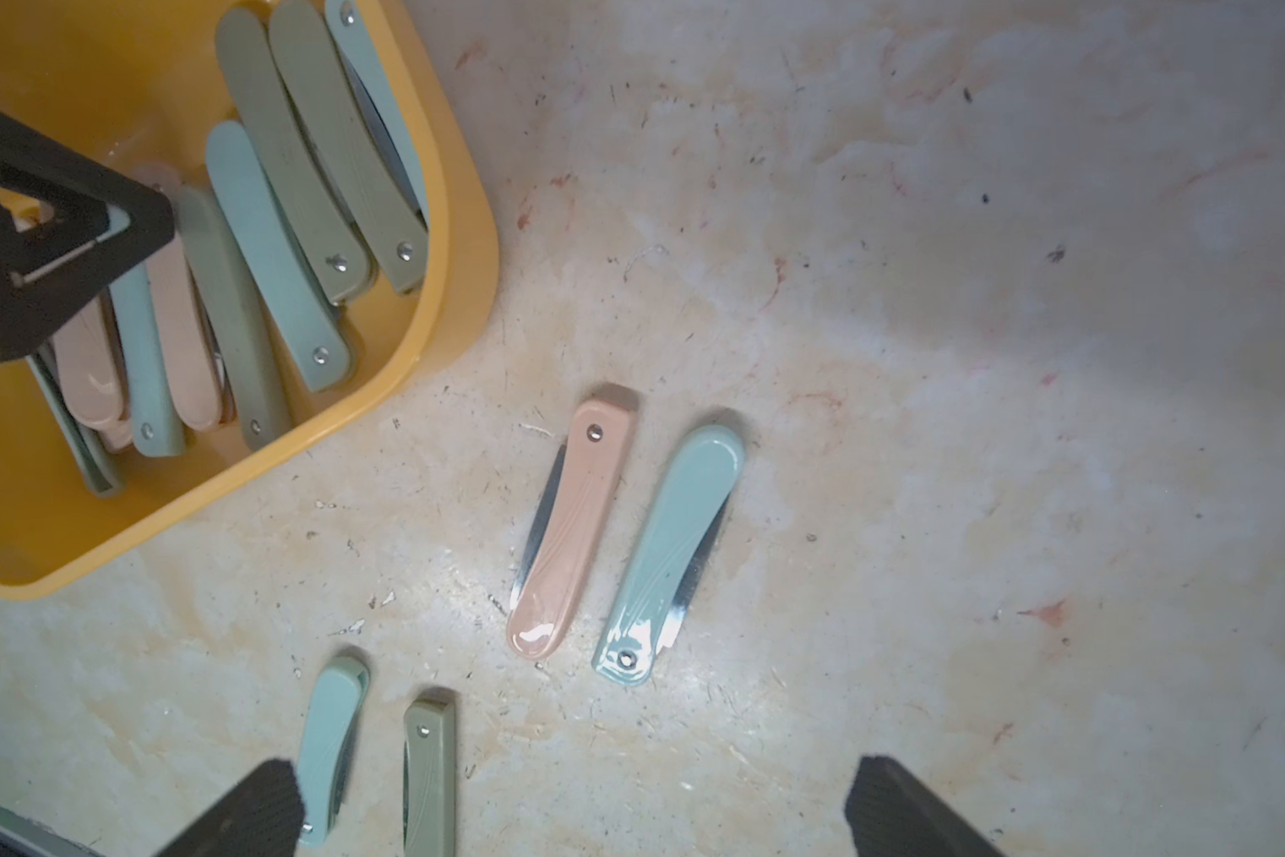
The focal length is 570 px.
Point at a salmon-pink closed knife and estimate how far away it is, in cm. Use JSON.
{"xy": [571, 524], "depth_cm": 20.7}
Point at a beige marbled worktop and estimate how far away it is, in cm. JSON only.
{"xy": [1010, 349], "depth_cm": 17.1}
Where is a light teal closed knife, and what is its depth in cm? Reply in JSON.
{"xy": [672, 549], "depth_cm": 19.9}
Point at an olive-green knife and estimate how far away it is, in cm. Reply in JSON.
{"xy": [427, 794], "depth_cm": 24.7}
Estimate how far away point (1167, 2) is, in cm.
14.9
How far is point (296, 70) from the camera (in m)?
0.198
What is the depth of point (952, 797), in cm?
19.8
